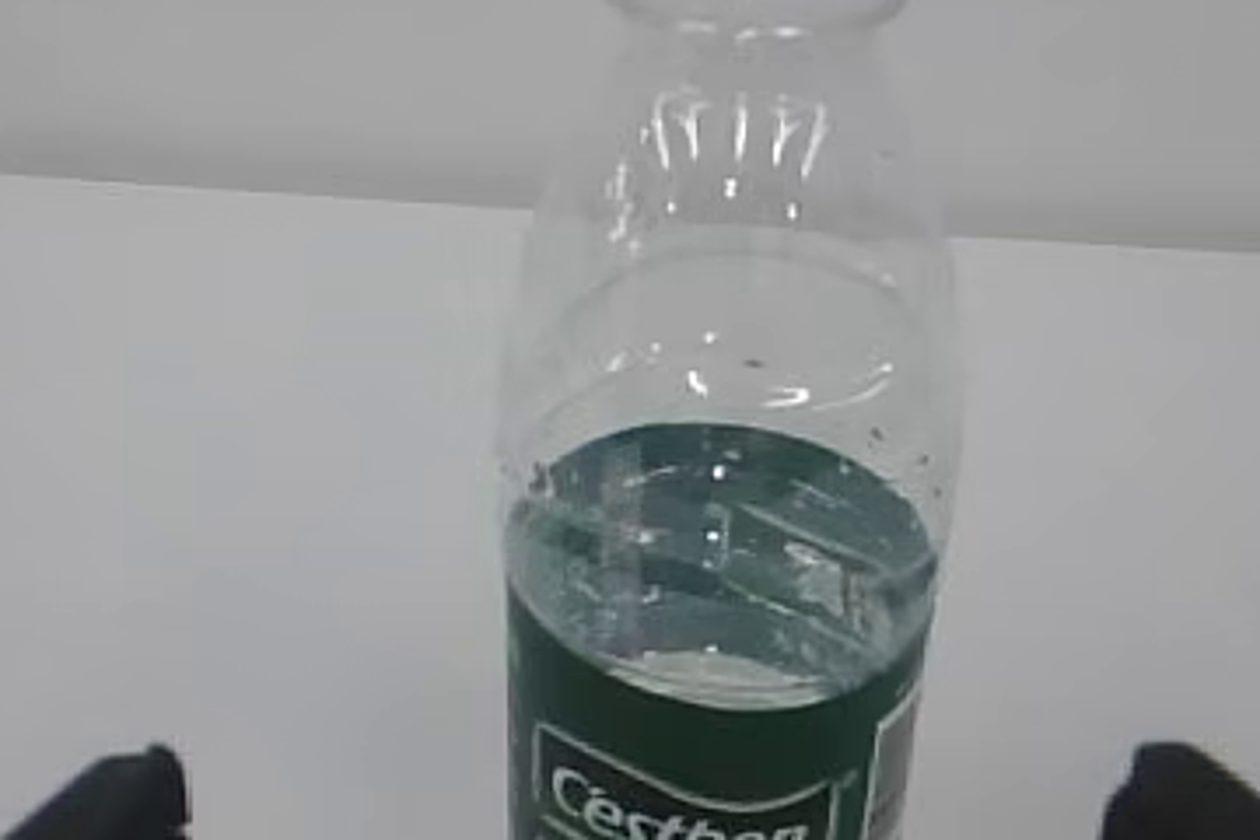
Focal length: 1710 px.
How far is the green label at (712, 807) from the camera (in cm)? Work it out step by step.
Physical span ≈ 5.3 cm
Edges: (512, 785), (898, 828)
Span in pixels = √((898 − 512)² + (828 − 785)²) = 388 px
Depth = focal length × physical span ÷ span in pixels = 1710 × 5.3 ÷ 388 = 23.4 cm
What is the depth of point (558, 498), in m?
0.205
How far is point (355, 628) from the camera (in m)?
0.339
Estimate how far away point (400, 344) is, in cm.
43.0
